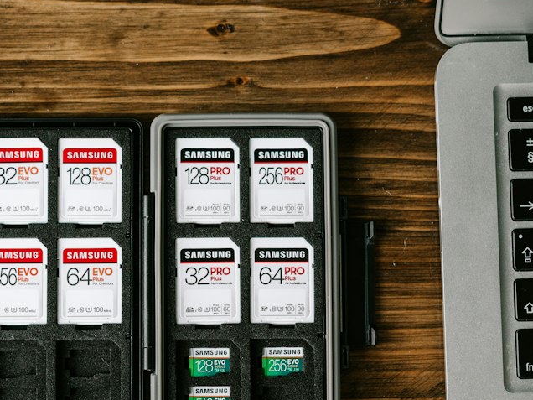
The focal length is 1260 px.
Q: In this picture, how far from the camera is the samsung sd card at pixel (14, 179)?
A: ~19.0 in
